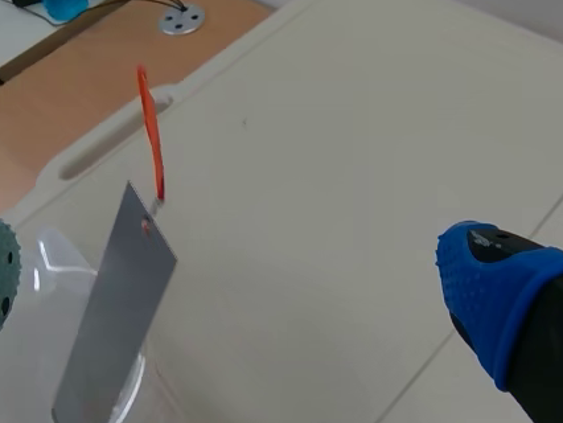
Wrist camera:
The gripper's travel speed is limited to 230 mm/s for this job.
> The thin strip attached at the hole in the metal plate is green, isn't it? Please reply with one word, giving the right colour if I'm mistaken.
Orange
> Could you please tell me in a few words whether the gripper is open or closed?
It is open.
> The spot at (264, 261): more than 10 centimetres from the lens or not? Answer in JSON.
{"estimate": true}
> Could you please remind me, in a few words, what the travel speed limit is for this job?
230 mm/s
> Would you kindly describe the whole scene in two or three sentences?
A pale board with a slot near its edge lies on a brown surface. On the left, a flat grey metal piece with a thin coloured strip at its hole is in front of a clear, see-through container. A blue-tipped gripper finger reaches in from the right, and part of a perforated greenish piece shows at the left edge.
